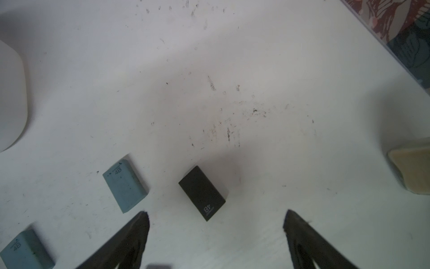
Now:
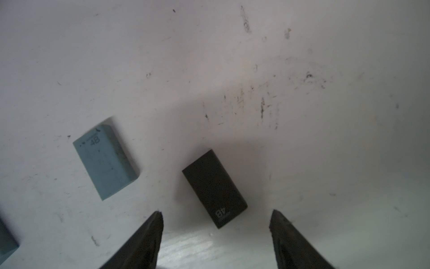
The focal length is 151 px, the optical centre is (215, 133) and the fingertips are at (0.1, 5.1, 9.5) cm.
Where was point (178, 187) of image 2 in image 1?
[176, 196]
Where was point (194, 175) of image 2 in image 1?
[186, 185]
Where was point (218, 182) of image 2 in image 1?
[203, 186]
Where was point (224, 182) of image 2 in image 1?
[207, 186]
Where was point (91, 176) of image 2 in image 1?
[115, 196]
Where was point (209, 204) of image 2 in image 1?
[199, 203]
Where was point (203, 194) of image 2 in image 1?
[194, 197]
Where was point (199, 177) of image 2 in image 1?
[190, 186]
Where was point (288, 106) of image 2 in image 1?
[244, 131]
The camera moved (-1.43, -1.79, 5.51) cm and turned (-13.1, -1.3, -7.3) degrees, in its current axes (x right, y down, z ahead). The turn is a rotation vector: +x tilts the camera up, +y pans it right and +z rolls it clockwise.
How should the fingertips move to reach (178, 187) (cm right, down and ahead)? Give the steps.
Same point in image 1: (176, 196)
Lens distortion: small
Corrected for the turn = (176, 196) rotated by (13.1, 1.3, 7.3) degrees = (177, 153)
Disparity in y = 153 - 187 = -34 px
Pixels from centre = 153 - 133 = 20 px
Depth = (focal length * move down - pixels from centre * move ahead) / disparity = (151 * (-1.79) - 20 * 5.51) / (-34) = (-270.29 - 110.2) / (-34) = -380.49 / (-34) = 11.2 cm
Right of the camera ≈ -2.8 cm
Down from the camera ≈ 3.8 cm
Offset = (right, down, depth) - fingertips = (-2.8, 3.8, 11.2) - (0.1, 5.1, 9.5) = (-2.9, -1.3, 1.7) cm
Would the fingertips close on that exact spot? no
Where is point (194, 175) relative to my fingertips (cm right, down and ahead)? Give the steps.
Same point in image 1: (186, 185)
Lens distortion: small
Corrected for the turn = (186, 185) rotated by (13.1, 1.3, 7.3) degrees = (187, 145)
Disparity in y = 145 - 175 = -30 px
Pixels from centre = 145 - 133 = 12 px
Depth = (focal length * move down - pixels from centre * move ahead) / disparity = (151 * (-1.79) - 12 * 5.51) / (-30) = (-270.29 - 66.12) / (-30) = -336.41 / (-30) = 11.2 cm
Right of the camera ≈ -1.6 cm
Down from the camera ≈ 2.9 cm
Offset = (right, down, depth) - fingertips = (-1.6, 2.9, 11.2) - (0.1, 5.1, 9.5) = (-1.7, -2.2, 1.7) cm
Would the fingertips close on that exact spot? no
